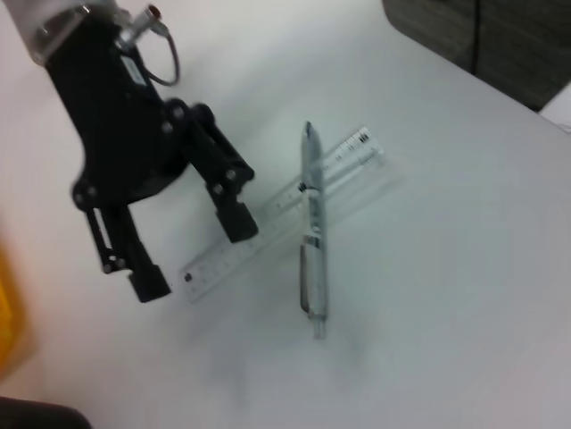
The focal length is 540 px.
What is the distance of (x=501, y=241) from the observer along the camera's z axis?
0.997 ft

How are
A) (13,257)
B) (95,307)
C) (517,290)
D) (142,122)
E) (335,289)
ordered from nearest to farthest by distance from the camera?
(142,122)
(517,290)
(335,289)
(95,307)
(13,257)

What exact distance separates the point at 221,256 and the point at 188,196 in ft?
0.202

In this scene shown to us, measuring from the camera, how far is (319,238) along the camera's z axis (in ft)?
1.125

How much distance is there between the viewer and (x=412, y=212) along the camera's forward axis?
0.331 metres

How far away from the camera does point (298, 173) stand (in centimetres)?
37.3

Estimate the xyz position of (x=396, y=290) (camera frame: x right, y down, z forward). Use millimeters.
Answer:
(68, 42, 315)

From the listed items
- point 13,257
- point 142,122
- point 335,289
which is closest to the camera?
point 142,122

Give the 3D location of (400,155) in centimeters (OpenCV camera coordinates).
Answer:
(7.7, -4.0, 34.9)

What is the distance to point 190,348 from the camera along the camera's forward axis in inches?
13.89

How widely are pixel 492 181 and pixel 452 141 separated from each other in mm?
37

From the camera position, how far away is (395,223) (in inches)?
13.07

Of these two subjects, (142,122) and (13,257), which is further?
(13,257)

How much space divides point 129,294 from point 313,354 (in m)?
0.147

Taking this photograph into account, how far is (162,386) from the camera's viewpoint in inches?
13.77

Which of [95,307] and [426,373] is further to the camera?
[95,307]

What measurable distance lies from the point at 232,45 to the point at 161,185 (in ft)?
0.735

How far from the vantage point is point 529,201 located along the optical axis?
0.307 meters

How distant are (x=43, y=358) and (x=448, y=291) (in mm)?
287

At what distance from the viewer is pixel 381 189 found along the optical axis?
13.57 inches

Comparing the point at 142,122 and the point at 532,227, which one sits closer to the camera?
the point at 142,122

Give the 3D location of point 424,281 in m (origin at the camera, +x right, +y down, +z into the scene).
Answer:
(0.083, 0.037, 0.311)

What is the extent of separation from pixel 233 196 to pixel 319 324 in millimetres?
104
